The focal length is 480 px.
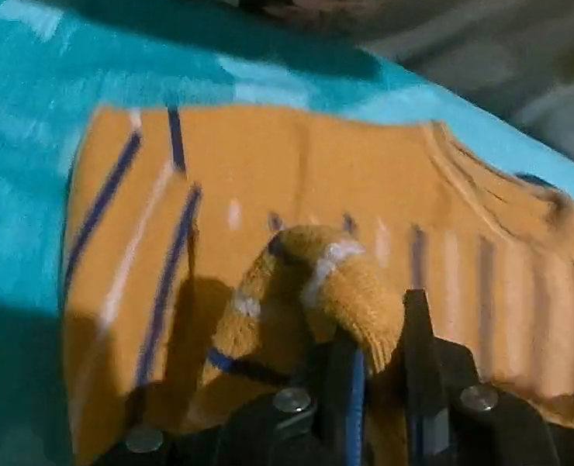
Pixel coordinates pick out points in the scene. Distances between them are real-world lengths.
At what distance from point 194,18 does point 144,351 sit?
0.186 meters

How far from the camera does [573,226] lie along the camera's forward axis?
12.21 inches

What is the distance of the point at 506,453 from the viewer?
6.1cm

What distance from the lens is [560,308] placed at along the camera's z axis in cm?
24.9

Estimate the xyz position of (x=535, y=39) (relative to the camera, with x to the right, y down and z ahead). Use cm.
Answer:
(19.4, -15.3, 31.8)

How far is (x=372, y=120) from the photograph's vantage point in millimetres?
287

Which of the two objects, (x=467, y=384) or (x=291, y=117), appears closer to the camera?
(x=467, y=384)

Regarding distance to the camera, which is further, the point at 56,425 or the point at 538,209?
the point at 538,209

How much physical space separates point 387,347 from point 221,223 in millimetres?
129

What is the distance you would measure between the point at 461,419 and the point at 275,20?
0.258 meters

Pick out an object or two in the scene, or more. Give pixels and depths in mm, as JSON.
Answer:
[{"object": "small mustard sweater", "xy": [330, 195], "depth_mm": 245}]

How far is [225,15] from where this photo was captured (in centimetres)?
26.2

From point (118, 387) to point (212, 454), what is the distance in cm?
10.0

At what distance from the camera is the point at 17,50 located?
0.210 metres

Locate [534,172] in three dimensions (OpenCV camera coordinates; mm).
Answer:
(193, -45, 336)

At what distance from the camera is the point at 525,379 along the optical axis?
22.9 cm

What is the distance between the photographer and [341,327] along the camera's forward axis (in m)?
0.104

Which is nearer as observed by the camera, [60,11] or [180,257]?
[180,257]
